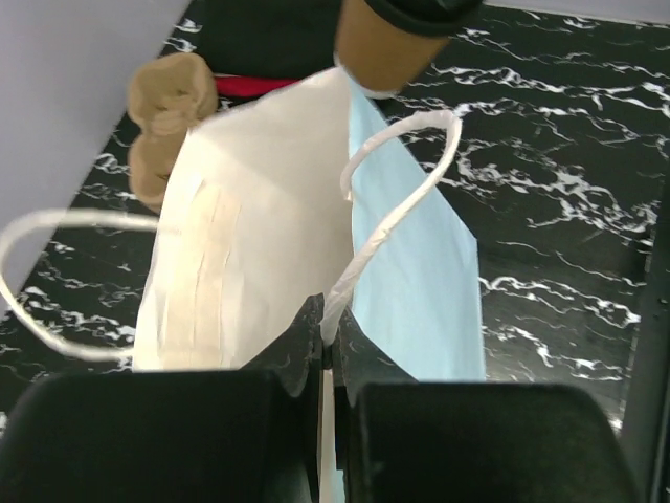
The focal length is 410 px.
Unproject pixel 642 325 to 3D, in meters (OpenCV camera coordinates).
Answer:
(0.306, 0.070, 0.404)

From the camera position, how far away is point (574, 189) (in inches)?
18.04

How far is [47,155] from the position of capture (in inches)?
20.28

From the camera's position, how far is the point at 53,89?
1.637 ft

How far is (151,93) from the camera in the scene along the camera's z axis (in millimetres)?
535

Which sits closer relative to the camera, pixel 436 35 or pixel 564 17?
pixel 436 35

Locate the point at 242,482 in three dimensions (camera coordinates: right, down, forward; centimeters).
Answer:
(-0.7, 1.6, 2.9)

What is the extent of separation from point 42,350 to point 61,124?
0.29m

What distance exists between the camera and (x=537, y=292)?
0.43 meters

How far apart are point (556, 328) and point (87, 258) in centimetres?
56.7

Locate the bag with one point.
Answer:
[251,241]

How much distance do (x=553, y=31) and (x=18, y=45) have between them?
25.44 inches

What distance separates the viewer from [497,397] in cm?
3.3

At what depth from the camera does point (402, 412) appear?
3.3cm

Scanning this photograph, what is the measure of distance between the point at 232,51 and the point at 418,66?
0.34 metres

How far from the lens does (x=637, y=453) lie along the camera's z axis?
1.214ft

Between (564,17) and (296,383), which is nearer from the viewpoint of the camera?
(296,383)

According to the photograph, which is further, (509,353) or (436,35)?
(509,353)
